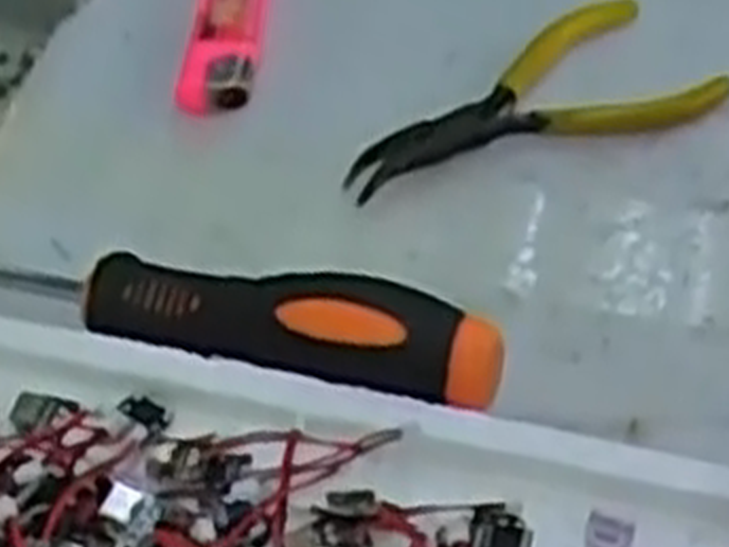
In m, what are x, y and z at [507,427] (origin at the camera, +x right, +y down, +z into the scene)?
(0.032, 0.034, 0.337)

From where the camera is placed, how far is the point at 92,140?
431 millimetres

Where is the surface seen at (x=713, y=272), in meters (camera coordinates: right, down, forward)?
(0.093, 0.000, 0.400)

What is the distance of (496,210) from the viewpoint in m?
0.42

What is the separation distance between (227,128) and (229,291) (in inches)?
3.49

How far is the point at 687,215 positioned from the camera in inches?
16.41

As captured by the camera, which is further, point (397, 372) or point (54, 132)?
point (54, 132)

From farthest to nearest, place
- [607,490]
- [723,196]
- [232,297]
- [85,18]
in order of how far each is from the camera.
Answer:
[85,18], [723,196], [232,297], [607,490]

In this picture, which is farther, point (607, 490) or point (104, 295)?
point (104, 295)

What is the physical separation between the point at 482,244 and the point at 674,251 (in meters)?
0.05

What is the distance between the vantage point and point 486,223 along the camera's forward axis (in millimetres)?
413

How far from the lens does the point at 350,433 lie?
0.34 m

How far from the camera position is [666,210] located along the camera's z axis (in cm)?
41.7

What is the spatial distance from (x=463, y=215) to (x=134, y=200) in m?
0.09

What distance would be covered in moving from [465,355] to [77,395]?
0.09m

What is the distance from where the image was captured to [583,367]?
37.8 cm

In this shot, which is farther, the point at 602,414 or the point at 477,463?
the point at 602,414

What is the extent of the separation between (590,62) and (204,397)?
0.20 meters

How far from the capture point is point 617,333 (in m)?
0.39

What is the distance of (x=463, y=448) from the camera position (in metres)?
0.34

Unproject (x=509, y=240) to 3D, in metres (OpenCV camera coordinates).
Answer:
(0.039, -0.009, 0.408)

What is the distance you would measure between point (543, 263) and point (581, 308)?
0.02m

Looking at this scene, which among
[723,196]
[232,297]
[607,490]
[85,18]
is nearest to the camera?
[607,490]
